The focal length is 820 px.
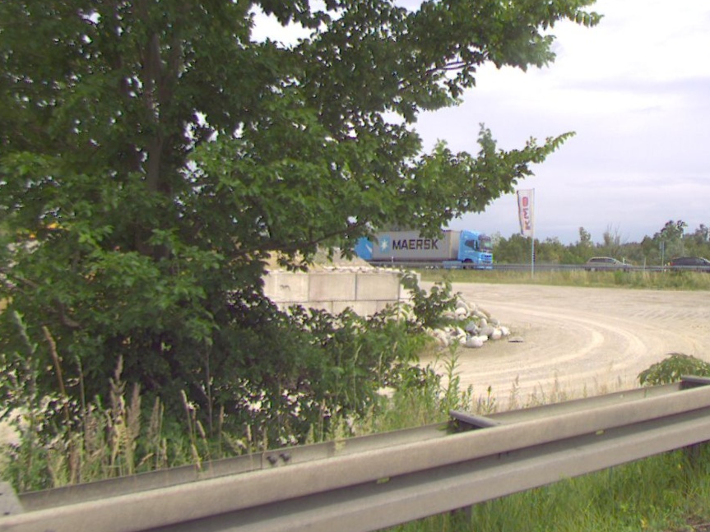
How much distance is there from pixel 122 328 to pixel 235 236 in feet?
2.97

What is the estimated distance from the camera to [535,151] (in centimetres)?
587

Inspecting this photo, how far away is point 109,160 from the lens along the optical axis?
5.54m

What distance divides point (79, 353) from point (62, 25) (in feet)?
6.20

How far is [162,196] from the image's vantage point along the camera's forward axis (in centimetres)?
514

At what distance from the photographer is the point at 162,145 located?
19.9 feet

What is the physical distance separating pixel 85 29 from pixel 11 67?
50.8 inches

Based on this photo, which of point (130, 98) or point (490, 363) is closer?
point (130, 98)

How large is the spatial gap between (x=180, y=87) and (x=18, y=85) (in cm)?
185

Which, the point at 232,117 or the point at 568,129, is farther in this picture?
the point at 568,129

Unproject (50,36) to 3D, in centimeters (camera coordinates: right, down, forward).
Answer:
(-212, -155, 586)

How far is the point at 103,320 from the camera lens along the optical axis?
15.7 ft

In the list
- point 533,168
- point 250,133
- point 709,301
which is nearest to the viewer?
point 250,133

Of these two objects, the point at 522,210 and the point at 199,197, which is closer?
the point at 199,197

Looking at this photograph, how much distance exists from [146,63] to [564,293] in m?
48.4

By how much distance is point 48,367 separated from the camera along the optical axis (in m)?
5.66

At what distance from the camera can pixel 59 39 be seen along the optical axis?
5989 millimetres

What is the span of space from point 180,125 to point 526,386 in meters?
13.9

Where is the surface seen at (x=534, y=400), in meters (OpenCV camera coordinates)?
(3.72, 2.66, 16.64)

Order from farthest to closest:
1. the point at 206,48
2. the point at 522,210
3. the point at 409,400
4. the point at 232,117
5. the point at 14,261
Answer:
the point at 522,210 → the point at 409,400 → the point at 232,117 → the point at 206,48 → the point at 14,261

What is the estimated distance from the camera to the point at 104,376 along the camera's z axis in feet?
17.5

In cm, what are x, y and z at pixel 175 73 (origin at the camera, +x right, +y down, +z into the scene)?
(-116, -121, 541)

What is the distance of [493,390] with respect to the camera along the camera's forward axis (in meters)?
17.9
